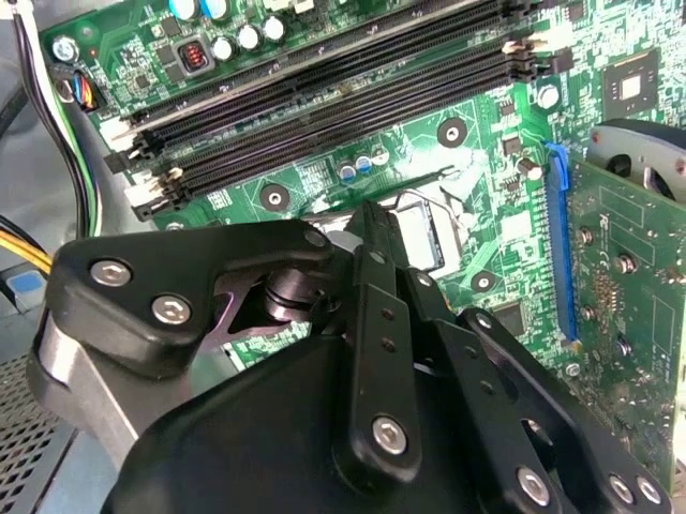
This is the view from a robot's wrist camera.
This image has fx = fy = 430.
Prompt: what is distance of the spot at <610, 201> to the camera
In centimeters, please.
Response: 14.4cm

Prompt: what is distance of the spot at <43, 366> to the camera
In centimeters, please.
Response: 7.6cm

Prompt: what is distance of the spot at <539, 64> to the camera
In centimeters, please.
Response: 14.6cm

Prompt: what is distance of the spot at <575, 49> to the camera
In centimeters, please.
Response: 15.7cm

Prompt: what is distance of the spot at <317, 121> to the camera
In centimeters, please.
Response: 15.5cm

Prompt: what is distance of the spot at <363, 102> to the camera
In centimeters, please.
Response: 15.5cm

